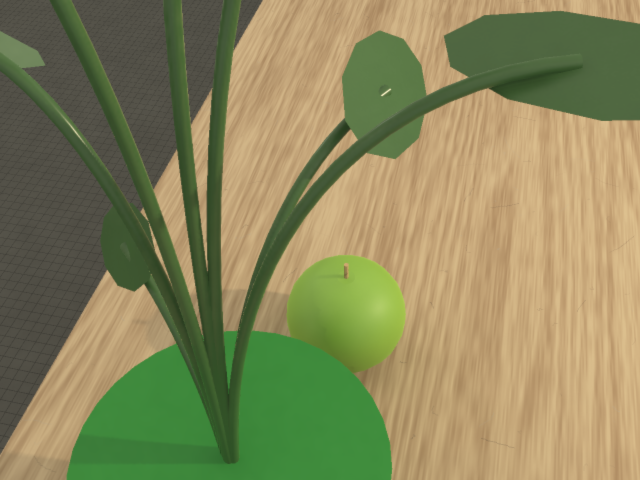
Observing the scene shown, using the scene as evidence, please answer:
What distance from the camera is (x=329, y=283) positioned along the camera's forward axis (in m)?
0.42

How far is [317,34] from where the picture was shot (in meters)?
0.71

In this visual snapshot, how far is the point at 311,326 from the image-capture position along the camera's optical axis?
0.41 metres

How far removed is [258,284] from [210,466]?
10.4 centimetres

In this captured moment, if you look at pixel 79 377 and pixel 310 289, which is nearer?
pixel 310 289

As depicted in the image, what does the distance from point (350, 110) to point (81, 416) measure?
11.27 inches

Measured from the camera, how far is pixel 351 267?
16.73 inches

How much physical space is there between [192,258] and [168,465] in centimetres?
11.3

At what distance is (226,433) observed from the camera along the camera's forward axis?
27.6 centimetres

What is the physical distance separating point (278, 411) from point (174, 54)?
17.5cm

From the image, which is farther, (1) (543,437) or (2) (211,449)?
(1) (543,437)

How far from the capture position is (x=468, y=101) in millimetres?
637

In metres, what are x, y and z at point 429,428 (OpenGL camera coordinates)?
(0.061, -0.104, -0.424)

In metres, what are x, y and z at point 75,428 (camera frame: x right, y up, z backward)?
(-0.137, -0.105, -0.428)

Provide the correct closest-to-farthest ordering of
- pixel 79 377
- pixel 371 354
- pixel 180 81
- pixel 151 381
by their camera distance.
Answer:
pixel 180 81 < pixel 151 381 < pixel 371 354 < pixel 79 377

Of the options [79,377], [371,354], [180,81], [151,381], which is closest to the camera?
[180,81]

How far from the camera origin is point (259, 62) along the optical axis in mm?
684

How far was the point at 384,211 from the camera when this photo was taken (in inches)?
21.50

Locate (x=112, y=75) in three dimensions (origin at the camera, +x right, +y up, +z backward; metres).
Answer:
(-0.565, 0.448, -2.084)

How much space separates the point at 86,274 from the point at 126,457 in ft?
4.41

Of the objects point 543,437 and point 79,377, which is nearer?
point 543,437

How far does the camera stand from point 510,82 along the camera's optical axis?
0.590 ft

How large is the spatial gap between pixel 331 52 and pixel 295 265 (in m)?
0.26
